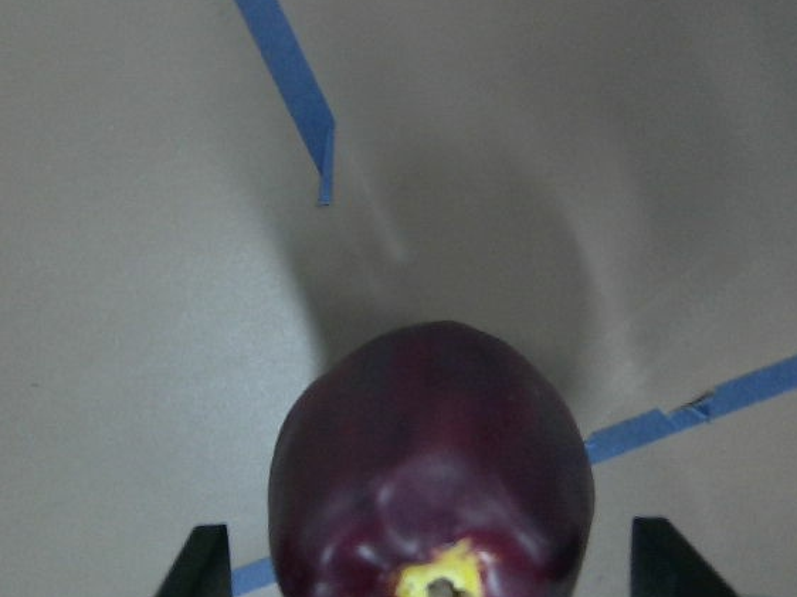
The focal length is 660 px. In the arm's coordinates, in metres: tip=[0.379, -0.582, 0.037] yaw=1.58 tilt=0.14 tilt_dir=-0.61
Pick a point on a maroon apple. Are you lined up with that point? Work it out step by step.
Maroon apple: pixel (433, 492)
Spot straight below the gripper: (427, 455)
Gap right in the picture ≈ 0.001 m
Gap up in the picture ≈ 0.029 m, after correcting for the viewing angle (in raw pixels, the point is below the landing spot)
Picture right, in the arm's axes = (cos(yaw), sin(yaw)) = (cos(1.58), sin(1.58)) = (-0.009, 1.000)
Picture up, in the arm's axes = (-sin(yaw), cos(yaw)) = (-1.000, -0.009)
Move = gap right * picture right + gap up * picture up = 0.001 * (-0.009, 1.000) + 0.029 * (-1.000, -0.009) = (-0.029, 0.001) m
Goal = tip + move = (0.379, -0.582) + (-0.029, 0.001) = (0.350, -0.581) m
Distance to move = sqrt((-0.029)^2 + 0.001^2) = 0.029 m
Lined up (within 0.02 m)? 0.029 >= 0.02, so no
